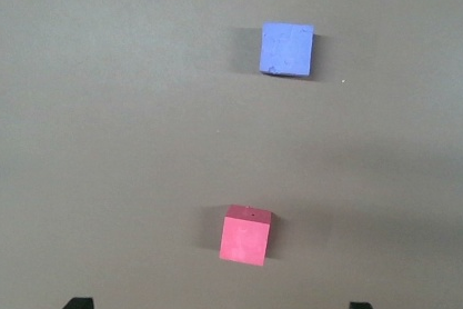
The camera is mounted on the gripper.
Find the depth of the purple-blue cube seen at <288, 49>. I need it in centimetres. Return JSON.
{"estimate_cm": 52.4}
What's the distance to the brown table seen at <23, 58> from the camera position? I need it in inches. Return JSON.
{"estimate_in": 23.8}
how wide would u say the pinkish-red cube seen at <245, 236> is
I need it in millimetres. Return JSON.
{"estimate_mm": 61}
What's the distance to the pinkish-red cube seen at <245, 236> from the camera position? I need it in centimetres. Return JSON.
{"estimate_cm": 56.7}
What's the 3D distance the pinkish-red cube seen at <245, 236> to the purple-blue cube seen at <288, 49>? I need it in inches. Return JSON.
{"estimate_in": 9.6}
